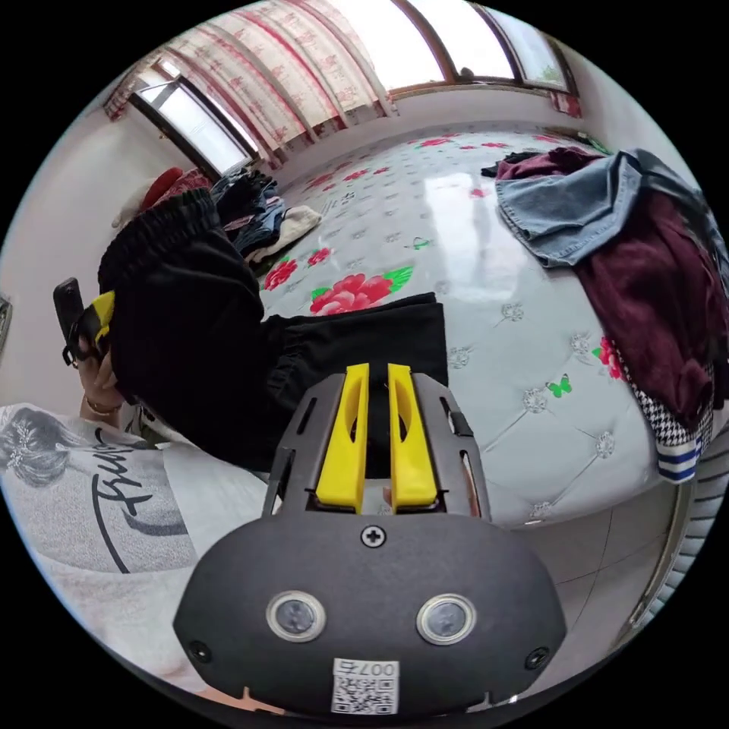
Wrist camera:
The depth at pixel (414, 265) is 45.8 cm.
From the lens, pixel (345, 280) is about 54.2 cm away.
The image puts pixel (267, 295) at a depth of 70.8 cm.
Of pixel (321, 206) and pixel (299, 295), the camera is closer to pixel (299, 295).
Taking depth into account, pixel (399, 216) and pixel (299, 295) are 41.6 cm apart.
